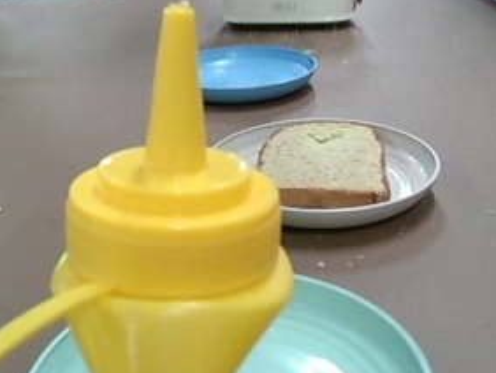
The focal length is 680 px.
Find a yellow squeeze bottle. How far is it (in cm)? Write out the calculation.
Position in the image: (175, 222)
Edges: (66, 315), (278, 243)
Size in pixels = √((278 − 66)² + (315 − 243)²) = 224 px
Real size ≈ 3.6 cm
Depth = focal length × real size / size in pixels = 680 × 3.6 / 224 = 10.9 cm
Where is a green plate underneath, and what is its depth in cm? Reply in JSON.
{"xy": [335, 366], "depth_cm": 36.3}
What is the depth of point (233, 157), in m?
0.117
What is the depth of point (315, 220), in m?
0.499
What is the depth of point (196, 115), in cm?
11.4
